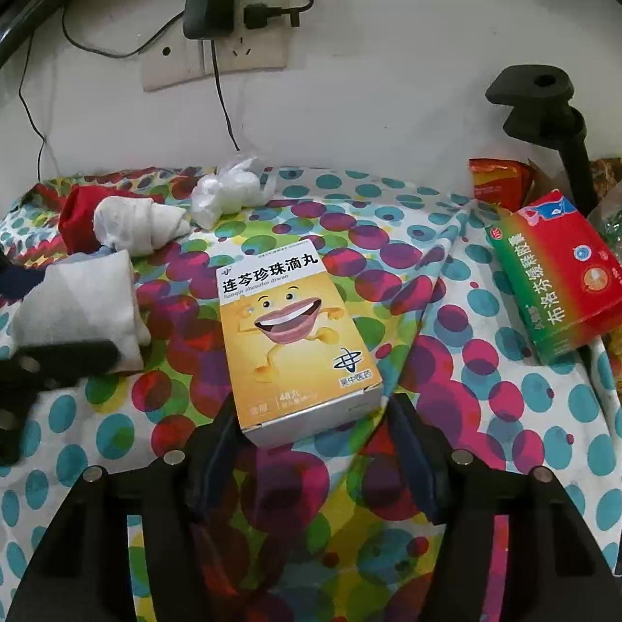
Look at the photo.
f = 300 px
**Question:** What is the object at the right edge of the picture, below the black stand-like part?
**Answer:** A red and green box

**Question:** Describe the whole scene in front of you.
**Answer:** A surface covered with a multicoloured dotted cloth stands against a pale wall with sockets and black cables. A medicine box with a smiling cartoon mouth lies in the middle, with white and red bunched cloths on the left and a red and green box on the right. Black gripper fingers reach in from the bottom of the view.

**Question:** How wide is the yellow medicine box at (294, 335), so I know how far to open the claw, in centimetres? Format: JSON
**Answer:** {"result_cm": 4.9}

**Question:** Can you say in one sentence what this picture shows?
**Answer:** A yellow and white medicine box lies between black gripper fingers on a colourful dotted cloth, with bunched cloths and a red and green box nearby.

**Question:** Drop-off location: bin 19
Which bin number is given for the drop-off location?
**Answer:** Bin 19

